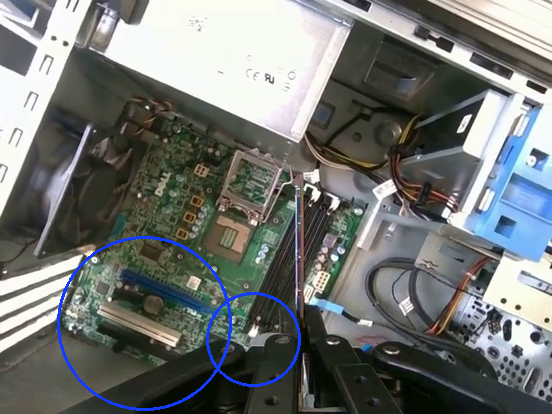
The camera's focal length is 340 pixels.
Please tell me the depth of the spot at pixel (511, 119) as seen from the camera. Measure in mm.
202

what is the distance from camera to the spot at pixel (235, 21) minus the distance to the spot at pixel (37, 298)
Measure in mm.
-97

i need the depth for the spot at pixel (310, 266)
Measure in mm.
350

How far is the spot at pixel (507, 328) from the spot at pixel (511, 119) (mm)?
206

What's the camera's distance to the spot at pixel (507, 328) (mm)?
307

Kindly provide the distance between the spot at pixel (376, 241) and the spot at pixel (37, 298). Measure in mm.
330

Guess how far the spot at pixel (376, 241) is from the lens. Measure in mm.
368

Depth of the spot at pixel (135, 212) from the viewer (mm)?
350

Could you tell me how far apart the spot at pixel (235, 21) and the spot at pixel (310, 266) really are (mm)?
233

